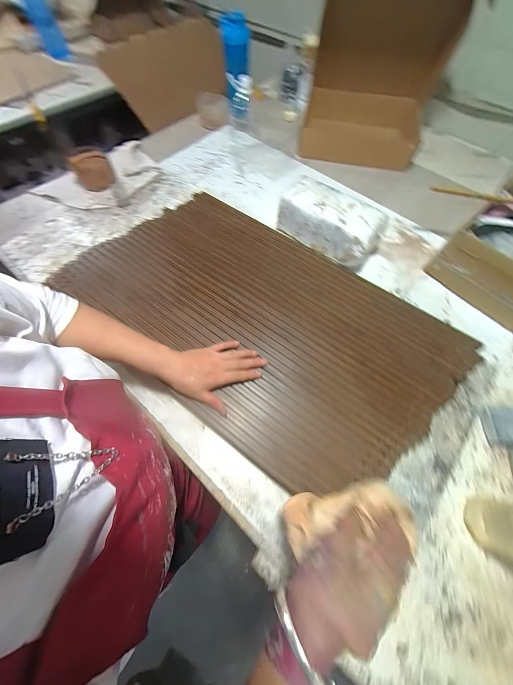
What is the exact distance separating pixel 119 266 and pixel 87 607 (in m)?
0.551

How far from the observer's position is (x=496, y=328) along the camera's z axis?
1.799 ft

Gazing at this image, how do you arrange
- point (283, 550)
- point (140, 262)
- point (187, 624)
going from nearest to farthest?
point (283, 550) < point (140, 262) < point (187, 624)

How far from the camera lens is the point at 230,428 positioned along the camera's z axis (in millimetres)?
391

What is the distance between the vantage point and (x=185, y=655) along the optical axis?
0.927 meters

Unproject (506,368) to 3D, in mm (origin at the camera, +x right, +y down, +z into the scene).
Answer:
(548, 56, 518)

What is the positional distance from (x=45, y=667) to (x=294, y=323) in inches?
18.00

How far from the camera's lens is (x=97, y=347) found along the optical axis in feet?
1.138

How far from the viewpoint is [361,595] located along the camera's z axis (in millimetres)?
181

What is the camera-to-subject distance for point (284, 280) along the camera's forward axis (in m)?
0.529

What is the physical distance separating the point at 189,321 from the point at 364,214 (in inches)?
18.07

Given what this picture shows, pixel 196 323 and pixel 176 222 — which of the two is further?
pixel 176 222

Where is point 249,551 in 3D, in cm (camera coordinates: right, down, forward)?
(-3.2, 91.9, 104.2)

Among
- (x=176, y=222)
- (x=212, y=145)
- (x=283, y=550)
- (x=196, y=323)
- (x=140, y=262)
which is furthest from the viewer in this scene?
(x=212, y=145)

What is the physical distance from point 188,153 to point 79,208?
41.9 cm

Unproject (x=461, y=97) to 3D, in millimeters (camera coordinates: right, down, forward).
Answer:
(742, -887, 857)

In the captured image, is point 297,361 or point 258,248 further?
point 258,248

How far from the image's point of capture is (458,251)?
519mm

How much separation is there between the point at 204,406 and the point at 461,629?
499mm

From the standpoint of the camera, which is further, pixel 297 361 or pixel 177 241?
pixel 177 241

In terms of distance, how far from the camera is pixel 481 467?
441 mm

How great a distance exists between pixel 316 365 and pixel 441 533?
338mm

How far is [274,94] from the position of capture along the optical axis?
3.400 ft
